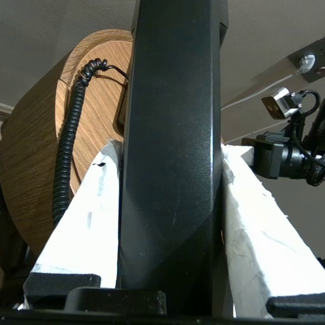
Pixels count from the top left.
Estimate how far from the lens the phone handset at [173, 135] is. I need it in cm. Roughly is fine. 10 centimeters
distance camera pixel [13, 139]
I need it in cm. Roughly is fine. 37 centimeters
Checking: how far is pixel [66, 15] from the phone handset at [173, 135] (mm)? 540 millimeters
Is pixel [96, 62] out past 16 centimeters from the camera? yes
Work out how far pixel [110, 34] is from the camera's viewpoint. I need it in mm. 459 millimeters
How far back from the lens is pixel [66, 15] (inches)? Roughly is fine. 21 inches
